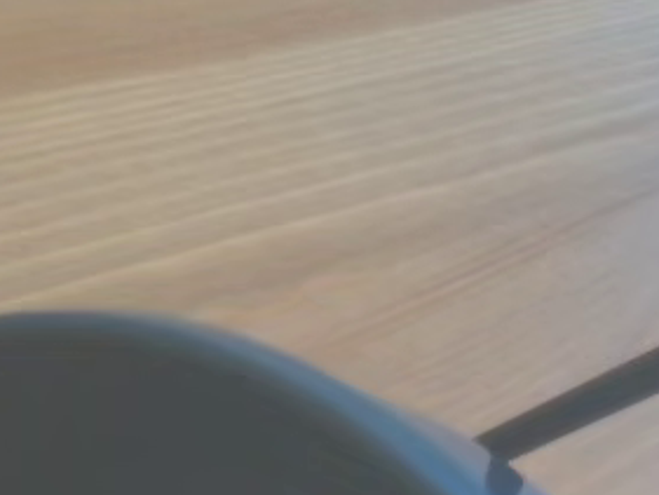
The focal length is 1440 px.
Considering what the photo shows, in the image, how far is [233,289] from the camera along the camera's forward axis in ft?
0.927

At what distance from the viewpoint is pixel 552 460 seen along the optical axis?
294mm

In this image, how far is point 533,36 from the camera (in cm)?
36.5

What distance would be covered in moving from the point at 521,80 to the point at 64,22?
11.4 centimetres

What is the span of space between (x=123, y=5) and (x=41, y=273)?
0.071 m

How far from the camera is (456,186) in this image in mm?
325

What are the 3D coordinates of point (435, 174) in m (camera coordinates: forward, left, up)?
(0.324, -0.024, 0.016)

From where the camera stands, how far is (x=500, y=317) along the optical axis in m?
0.309

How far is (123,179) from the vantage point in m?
0.286

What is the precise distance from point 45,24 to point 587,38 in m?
0.146

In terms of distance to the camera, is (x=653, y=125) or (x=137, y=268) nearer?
(x=137, y=268)

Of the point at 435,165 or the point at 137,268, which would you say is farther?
the point at 435,165

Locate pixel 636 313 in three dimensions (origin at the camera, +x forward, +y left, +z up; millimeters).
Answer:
(329, -71, -15)

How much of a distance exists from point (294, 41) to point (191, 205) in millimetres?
57

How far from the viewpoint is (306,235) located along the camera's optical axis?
298 millimetres

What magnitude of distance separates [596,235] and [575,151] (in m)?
0.024

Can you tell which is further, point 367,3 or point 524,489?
point 367,3

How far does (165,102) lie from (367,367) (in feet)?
0.227

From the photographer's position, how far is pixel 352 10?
0.341 meters

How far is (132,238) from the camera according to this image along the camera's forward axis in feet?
0.915

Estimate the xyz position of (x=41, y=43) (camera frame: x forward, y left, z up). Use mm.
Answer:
(295, 57, 41)
